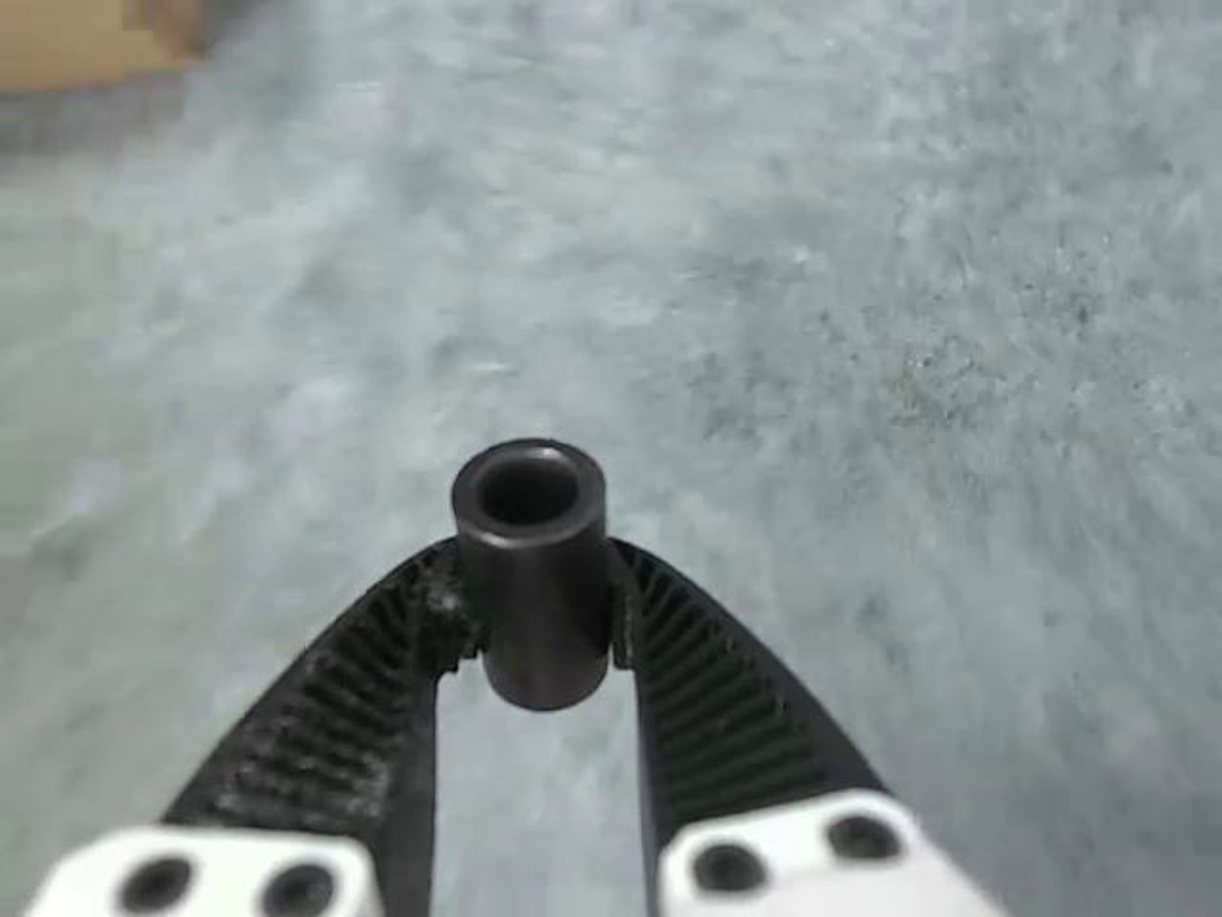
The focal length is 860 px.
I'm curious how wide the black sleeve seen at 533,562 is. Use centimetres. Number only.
1.9
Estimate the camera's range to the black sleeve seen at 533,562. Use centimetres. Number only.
10.4
